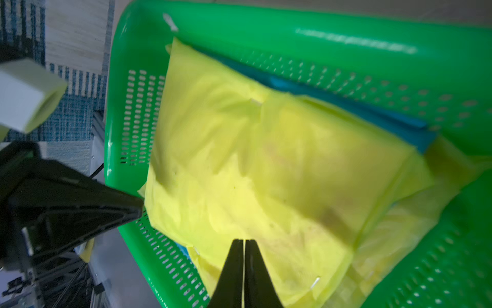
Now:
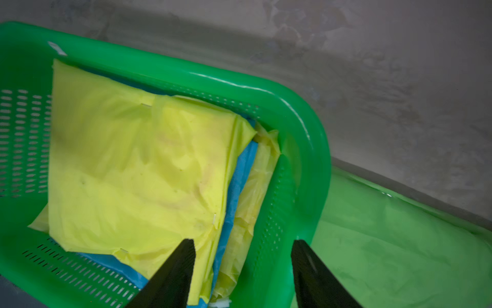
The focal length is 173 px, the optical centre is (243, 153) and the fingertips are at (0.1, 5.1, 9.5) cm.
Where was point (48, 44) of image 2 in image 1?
[163, 17]
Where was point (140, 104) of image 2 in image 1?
[249, 99]
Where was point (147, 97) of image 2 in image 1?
[260, 91]
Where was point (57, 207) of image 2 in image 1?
[151, 186]
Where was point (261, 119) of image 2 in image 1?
[457, 131]
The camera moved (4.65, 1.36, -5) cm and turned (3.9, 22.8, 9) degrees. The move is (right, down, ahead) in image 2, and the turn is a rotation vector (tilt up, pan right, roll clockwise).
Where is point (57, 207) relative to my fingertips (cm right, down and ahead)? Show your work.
Same point in image 1: (151, 186)
Lens distortion: small
Without the rotation = (151, 186) rotated by (-3.9, -22.8, -9) degrees = (39, 241)
Disparity in y = 241 - 207 = 34 px
Pixels from centre = 241 - 153 = 88 px
Depth = (focal length * move down - pixels from centre * move ahead) / disparity = (173 * 1.36 - 88 * (-5)) / 34 = (235.28 - (-440)) / 34 = 675.28 / 34 = 19.9 cm
Right of the camera: about -21.4 cm
Down from the camera: about 5.8 cm
From the fingertips = (right, down, depth) - fingertips = (-21.4, 5.8, 19.9) - (0.1, 5.1, 9.5) = (-21.5, 0.7, 10.4) cm
Would the fingertips close on that exact spot? no
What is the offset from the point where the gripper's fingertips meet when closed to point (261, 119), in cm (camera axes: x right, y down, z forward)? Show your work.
Same point in image 1: (457, 131)
Lens distortion: small
Without the rotation = (457, 131) rotated by (-3.9, -22.8, -9) degrees = (332, 128)
Disparity in x = 332 - 261 = 71 px
Pixels from centre = 332 - 243 = 89 px
Depth = (focal length * move right - pixels from centre * move ahead) / disparity = (173 * 4.65 - 89 * (-5)) / 71 = (804.45 - (-445)) / 71 = 1249.45 / 71 = 17.6 cm
Right of the camera: about 1.9 cm
Down from the camera: about -3.2 cm
From the fingertips = (right, down, depth) - fingertips = (1.9, -3.2, 17.6) - (0.1, 5.1, 9.5) = (1.8, -8.3, 8.1) cm
Would the fingertips close on that exact spot? no
